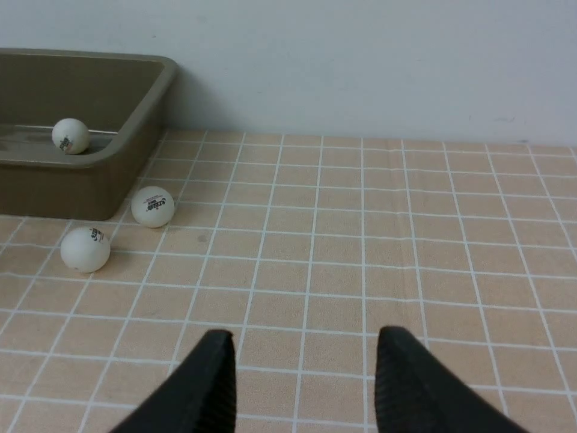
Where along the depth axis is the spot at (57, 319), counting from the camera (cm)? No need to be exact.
Depth: 44 centimetres.
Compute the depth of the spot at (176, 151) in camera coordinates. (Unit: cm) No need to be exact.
That's 64 centimetres.
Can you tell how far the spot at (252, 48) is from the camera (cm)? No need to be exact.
About 61 centimetres from the camera.
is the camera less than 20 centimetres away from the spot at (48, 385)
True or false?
false
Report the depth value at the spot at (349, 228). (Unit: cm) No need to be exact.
Approximately 53 centimetres.
